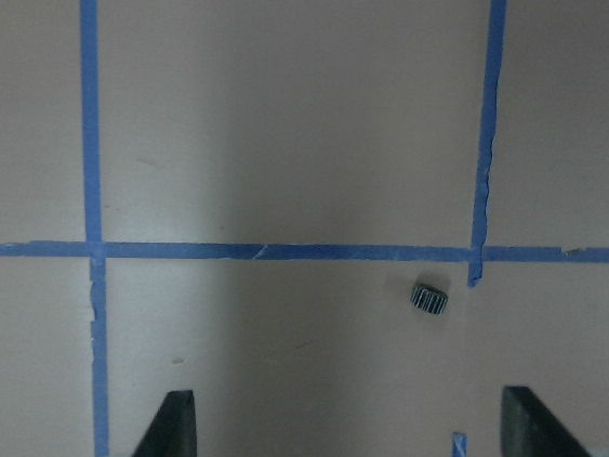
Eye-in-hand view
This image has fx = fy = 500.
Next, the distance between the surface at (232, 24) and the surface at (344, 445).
about 281mm

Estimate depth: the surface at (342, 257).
about 321mm

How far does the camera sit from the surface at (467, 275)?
about 326mm

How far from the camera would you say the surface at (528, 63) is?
about 306mm

